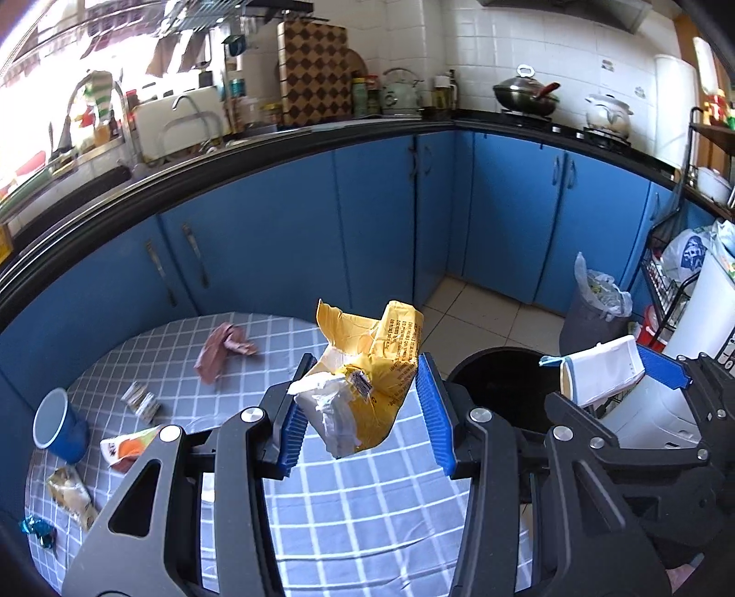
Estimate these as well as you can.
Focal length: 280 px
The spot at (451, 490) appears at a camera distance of 0.17 metres.
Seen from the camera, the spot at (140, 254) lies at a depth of 0.30 metres.
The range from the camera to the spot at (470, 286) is 1.34 metres.
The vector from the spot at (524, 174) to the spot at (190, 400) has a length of 1.16 metres.
